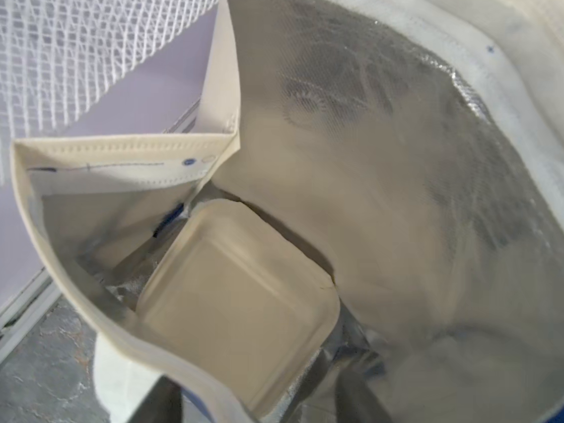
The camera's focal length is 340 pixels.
The in-plane displacement between the gripper axis and the bag at (433,32) amounts to 6.3 cm right and 8.4 cm up.
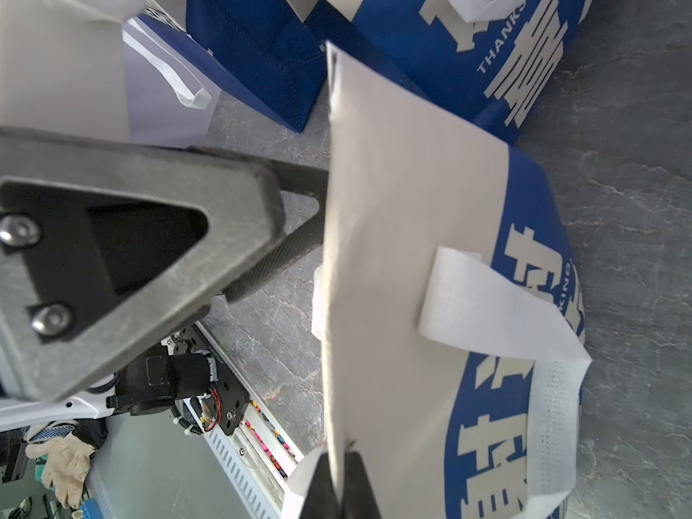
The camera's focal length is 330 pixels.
The in-plane displacement between the gripper axis and the bag at (448,308) amounts to 3.6 cm right and 3.4 cm up.
